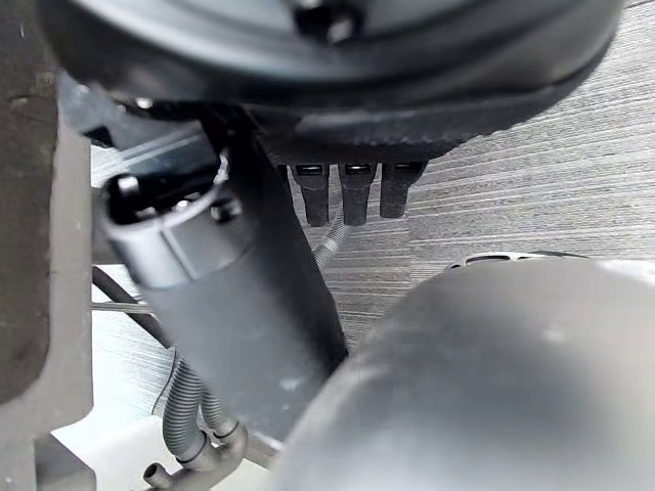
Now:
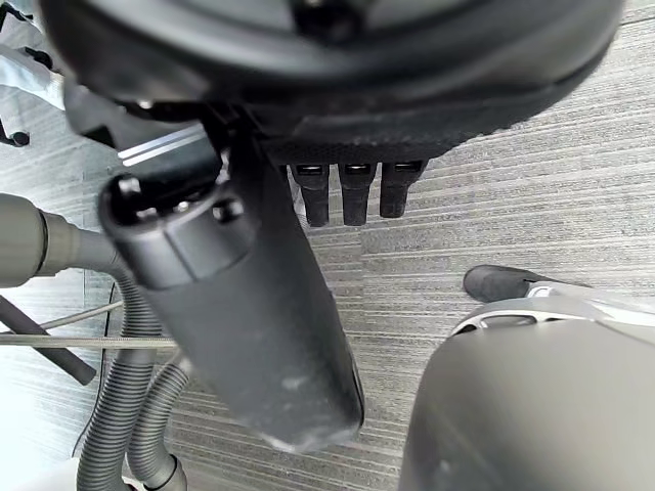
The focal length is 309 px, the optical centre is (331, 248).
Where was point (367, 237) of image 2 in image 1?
[416, 224]
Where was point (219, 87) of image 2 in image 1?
on the gripper
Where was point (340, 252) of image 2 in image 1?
[388, 238]
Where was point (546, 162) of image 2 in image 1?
[612, 140]
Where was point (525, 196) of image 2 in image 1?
[588, 178]
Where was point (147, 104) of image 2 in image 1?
on the gripper
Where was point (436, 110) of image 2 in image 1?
on the gripper
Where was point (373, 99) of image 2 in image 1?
on the gripper
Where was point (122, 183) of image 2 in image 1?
on the gripper
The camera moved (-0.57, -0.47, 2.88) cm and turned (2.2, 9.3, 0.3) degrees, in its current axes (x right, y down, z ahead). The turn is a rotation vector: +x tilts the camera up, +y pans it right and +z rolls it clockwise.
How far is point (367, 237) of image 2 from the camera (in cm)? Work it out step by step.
Match in image 1: (416, 224)
Lens distortion: small
With the camera's turn undone = (416, 224) rotated by (-2.2, -9.3, -0.3) degrees = (364, 236)
Shift in x = 364 - 367 = -3 px, too small to triangulate
Depth ~ 66.8 cm
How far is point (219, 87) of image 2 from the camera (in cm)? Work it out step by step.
Match in image 1: it moves with the camera, so can't triangulate
Depth ~ 4.6 cm
